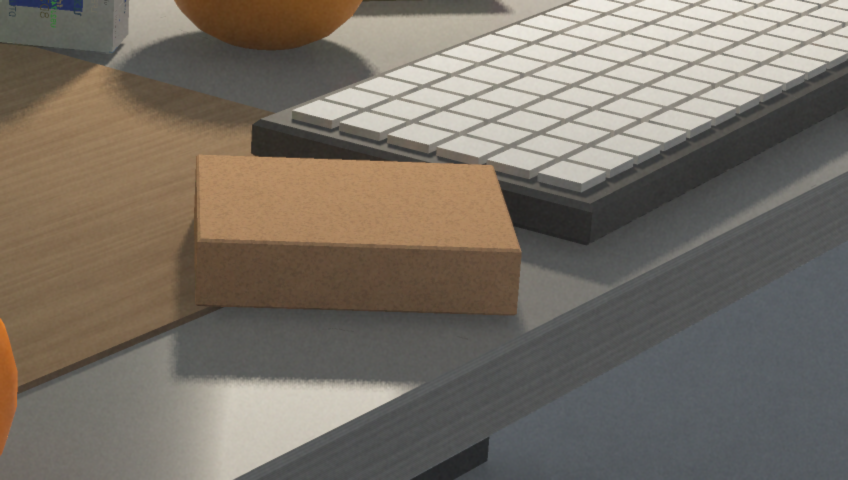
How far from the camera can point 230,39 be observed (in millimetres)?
1057

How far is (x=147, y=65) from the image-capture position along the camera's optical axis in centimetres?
104.5

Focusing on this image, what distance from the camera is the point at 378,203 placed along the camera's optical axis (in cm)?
84.3

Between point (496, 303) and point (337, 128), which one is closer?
point (496, 303)

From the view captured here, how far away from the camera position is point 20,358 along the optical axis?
766 mm

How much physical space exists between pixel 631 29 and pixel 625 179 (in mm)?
174

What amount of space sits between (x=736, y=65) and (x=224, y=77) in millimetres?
188

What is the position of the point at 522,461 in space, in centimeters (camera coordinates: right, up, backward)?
(8.3, -18.7, -236.5)

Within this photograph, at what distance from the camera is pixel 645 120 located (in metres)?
0.96

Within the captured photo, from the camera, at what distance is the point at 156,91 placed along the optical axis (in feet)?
3.30

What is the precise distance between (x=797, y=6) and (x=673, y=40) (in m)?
0.08

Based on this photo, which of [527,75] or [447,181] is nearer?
[447,181]

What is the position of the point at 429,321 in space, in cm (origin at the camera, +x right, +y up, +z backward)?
(0.2, -2.4, -81.8)

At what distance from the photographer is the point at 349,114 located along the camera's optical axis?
940 mm

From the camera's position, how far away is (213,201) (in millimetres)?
835

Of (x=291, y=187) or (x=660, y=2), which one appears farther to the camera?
(x=660, y=2)

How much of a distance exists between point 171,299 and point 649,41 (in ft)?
0.97
